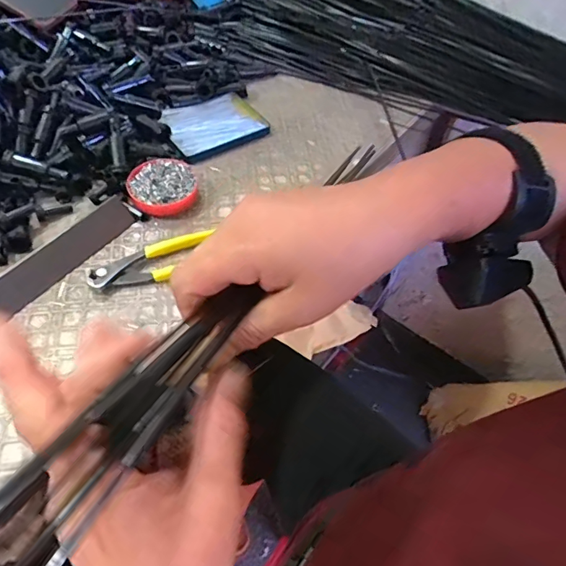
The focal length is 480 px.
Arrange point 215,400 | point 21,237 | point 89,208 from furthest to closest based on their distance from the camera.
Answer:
point 89,208 > point 21,237 > point 215,400

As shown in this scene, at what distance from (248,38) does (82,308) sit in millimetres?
567

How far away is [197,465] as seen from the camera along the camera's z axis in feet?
0.633

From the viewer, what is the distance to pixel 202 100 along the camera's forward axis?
0.674 m

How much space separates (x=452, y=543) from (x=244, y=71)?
0.681m

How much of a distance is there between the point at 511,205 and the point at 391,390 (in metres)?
1.063

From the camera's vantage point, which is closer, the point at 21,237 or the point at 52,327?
the point at 52,327

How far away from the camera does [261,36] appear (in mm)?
794

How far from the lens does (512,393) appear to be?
1130mm

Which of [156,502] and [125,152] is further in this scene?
[125,152]

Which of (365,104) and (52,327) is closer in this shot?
(52,327)

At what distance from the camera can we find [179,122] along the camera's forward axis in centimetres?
64.6

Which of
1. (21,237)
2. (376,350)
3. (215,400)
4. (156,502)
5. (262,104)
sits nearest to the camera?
(156,502)

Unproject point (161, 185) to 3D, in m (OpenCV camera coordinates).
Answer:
(-0.140, -0.112, 0.548)

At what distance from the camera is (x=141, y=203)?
529 mm

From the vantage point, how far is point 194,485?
19.0 centimetres

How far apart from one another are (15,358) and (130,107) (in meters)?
0.523

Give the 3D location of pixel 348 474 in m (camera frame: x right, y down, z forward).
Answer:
(0.084, 0.242, 0.604)

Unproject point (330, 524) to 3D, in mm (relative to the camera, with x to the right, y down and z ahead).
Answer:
(39, 197, 390)

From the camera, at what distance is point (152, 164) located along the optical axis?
561mm

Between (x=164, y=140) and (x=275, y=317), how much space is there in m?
0.451

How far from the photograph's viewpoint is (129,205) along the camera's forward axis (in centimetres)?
53.6

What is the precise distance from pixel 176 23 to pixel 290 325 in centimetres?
75.3
